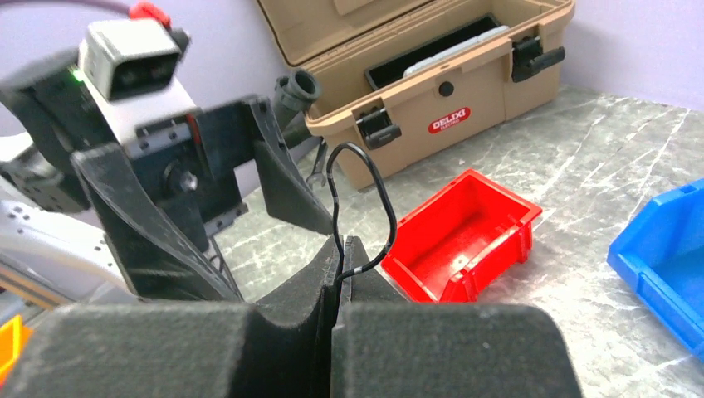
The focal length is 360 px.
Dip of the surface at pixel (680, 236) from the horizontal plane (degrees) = 88
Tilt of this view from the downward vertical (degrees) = 49
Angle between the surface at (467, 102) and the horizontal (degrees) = 82
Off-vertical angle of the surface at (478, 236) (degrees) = 87
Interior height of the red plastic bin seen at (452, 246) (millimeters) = 77
